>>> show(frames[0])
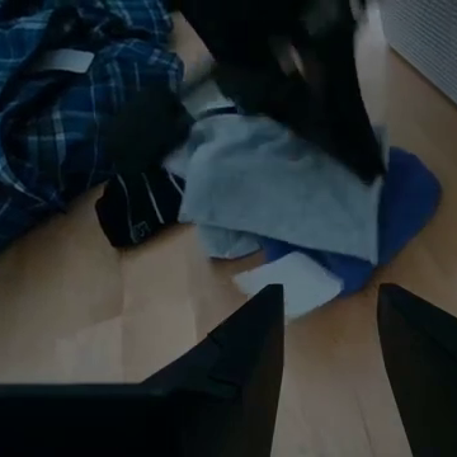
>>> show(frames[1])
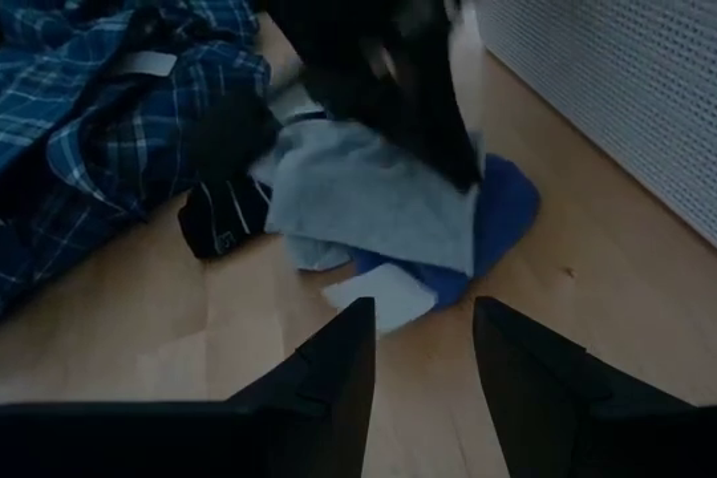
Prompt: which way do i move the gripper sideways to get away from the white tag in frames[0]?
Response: right

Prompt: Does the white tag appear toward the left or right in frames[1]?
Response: left

